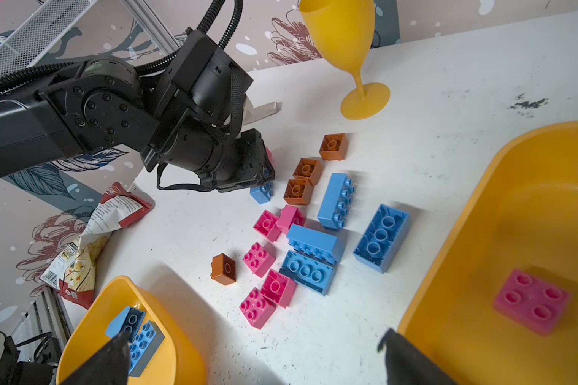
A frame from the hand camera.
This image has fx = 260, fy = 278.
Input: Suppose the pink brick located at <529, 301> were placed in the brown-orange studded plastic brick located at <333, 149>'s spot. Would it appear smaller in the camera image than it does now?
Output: Yes
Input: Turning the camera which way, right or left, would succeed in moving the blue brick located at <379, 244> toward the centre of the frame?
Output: Right
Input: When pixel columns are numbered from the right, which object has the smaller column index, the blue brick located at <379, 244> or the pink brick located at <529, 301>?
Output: The pink brick
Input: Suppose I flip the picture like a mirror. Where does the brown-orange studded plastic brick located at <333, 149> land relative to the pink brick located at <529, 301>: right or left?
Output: Right
